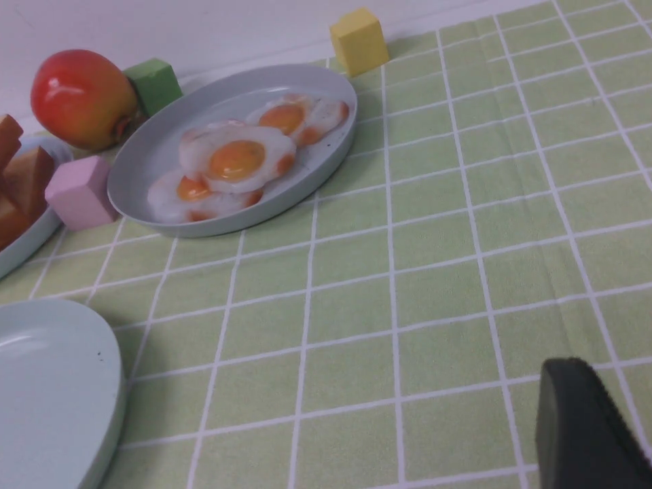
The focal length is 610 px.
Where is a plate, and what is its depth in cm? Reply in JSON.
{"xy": [241, 92], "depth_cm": 51.2}
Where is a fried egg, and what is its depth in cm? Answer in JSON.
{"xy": [305, 116], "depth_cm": 46.0}
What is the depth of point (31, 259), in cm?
43.4
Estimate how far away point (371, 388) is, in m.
0.288
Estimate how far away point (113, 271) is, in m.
0.401
